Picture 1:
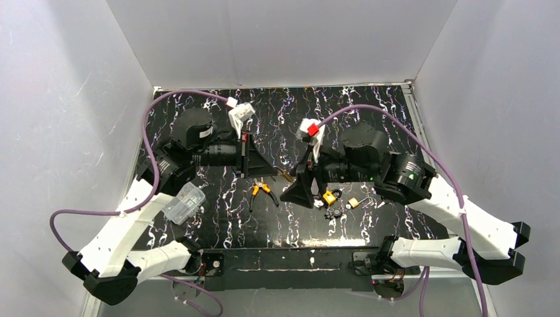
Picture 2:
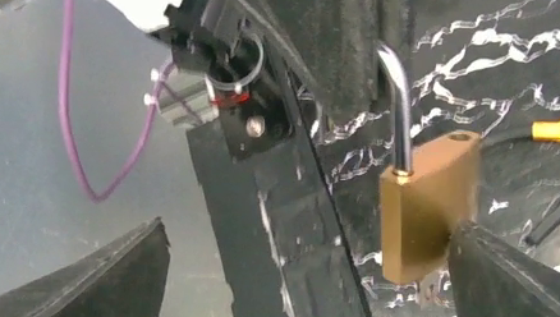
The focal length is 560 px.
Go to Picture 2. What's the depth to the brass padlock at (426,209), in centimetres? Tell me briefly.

The brass padlock at (426,209) has a depth from the camera of 13.9 centimeters.

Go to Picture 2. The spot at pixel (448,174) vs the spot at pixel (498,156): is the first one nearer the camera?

Yes

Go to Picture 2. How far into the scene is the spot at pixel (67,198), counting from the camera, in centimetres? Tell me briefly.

The spot at pixel (67,198) sits 62.8 centimeters from the camera.

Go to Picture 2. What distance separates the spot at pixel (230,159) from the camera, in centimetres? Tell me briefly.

Relative to the camera, the spot at pixel (230,159) sits at a depth of 56.4 centimeters.

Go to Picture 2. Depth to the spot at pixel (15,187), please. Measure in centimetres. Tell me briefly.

The spot at pixel (15,187) appears at a camera distance of 66.2 centimeters.

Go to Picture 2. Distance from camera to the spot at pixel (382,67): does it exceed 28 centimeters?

No

